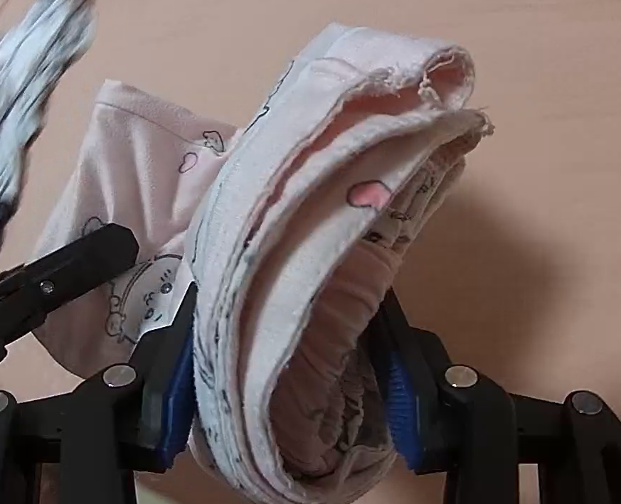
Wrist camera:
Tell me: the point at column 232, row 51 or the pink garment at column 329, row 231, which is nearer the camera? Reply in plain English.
Of the pink garment at column 329, row 231 and the point at column 232, row 51, the one nearer the lens is the pink garment at column 329, row 231.
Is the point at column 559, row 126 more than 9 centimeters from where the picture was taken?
Yes.
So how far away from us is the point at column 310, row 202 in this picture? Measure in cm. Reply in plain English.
The point at column 310, row 202 sits 8.3 centimeters from the camera.
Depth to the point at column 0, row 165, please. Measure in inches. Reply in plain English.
Looking through the camera, the point at column 0, row 165 is about 15.2 inches away.
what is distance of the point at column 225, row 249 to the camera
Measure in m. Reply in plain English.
The distance from the camera to the point at column 225, row 249 is 0.082 meters.
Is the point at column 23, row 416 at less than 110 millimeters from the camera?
Yes.
